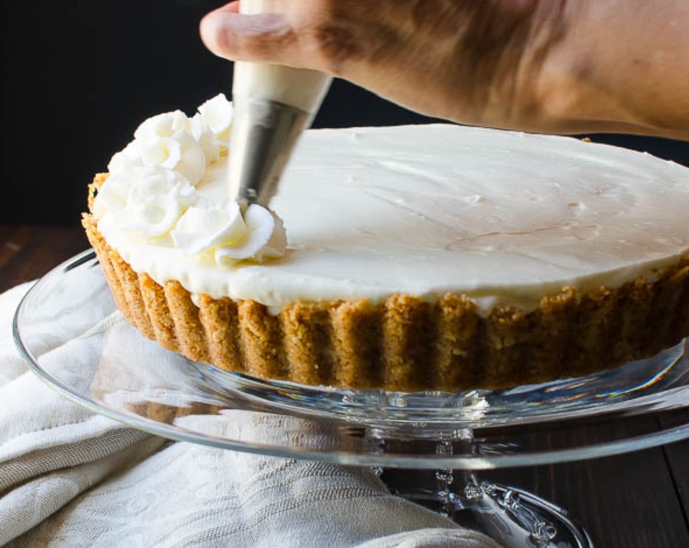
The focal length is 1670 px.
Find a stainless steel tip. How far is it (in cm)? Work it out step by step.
Pixel: (261, 147)
Edges: (244, 203), (275, 101)
Size in the image = √((275 − 244)² + (203 − 101)²) = 107 px
Physical size ≈ 4.3 cm
Distance = focal length × physical size / size in the image = 1670 × 4.3 / 107 = 67.1 cm
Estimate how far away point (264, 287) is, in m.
0.669
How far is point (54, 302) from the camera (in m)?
0.807
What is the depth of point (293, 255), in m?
0.687
